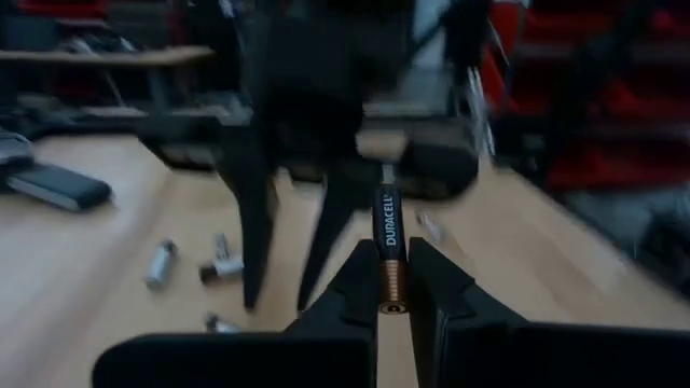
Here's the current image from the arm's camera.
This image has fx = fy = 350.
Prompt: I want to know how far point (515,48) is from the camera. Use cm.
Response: about 133.6 cm

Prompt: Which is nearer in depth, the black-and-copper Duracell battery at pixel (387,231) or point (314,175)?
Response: the black-and-copper Duracell battery at pixel (387,231)

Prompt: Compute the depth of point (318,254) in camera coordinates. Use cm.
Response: about 18.1 cm

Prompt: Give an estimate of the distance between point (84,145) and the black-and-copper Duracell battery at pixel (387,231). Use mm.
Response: about 643 mm

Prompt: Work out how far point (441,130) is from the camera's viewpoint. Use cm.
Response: about 65.5 cm

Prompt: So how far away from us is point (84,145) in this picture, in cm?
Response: about 56.1 cm

